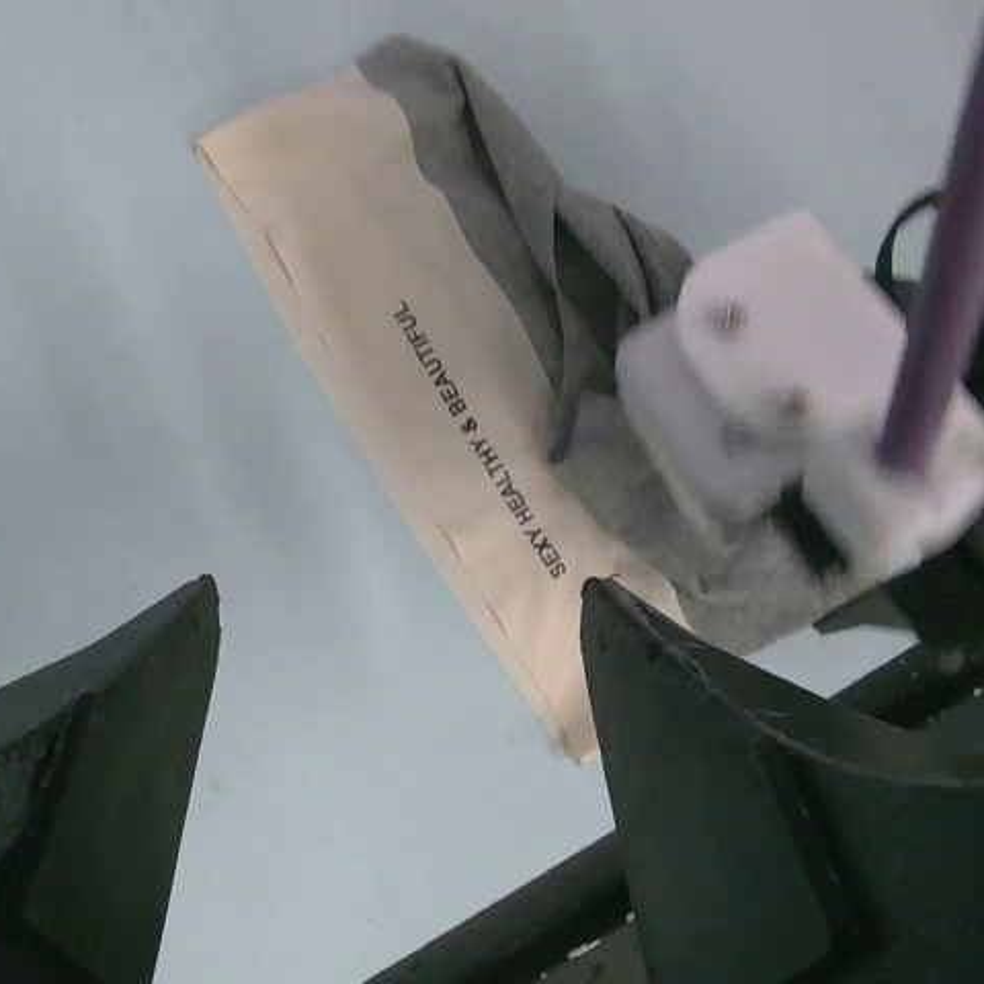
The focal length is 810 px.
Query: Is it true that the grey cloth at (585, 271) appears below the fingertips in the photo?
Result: No
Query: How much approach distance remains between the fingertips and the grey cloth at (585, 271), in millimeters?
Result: 200 millimeters
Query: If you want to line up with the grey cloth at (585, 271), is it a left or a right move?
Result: Right
